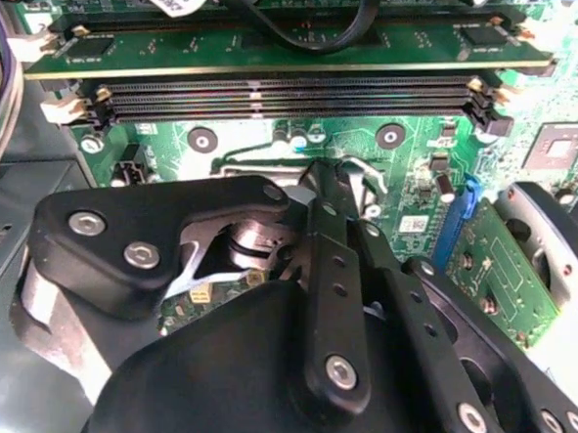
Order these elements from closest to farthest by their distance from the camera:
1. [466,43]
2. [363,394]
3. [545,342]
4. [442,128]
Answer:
[363,394], [466,43], [545,342], [442,128]

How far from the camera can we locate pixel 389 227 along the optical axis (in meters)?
0.195

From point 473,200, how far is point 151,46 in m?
0.135

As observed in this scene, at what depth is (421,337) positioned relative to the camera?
79 millimetres

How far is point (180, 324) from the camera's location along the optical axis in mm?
254

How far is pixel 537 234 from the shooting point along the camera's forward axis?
132 millimetres

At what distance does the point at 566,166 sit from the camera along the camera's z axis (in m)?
0.166

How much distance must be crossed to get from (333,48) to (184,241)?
0.196 feet

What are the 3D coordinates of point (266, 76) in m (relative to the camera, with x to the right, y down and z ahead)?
(-0.008, -0.049, 0.134)

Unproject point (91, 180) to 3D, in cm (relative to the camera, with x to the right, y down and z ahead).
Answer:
(-9.2, -1.7, 18.1)

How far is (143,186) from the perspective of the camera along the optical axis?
9.0cm

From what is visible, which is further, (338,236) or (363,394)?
(338,236)

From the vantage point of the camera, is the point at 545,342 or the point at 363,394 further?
the point at 545,342

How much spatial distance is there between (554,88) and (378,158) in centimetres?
7.0

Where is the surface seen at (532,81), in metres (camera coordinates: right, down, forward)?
(0.091, -0.051, 0.141)

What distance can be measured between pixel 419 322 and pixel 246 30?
0.093 meters

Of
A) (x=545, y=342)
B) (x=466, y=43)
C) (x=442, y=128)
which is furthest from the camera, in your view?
(x=442, y=128)

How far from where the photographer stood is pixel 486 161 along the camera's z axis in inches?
6.54

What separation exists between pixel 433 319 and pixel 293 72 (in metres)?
0.092

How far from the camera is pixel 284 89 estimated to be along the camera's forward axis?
135 millimetres

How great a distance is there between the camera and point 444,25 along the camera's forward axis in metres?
0.115

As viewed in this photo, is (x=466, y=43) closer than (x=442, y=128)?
Yes

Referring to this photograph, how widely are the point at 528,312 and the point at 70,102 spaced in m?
0.170
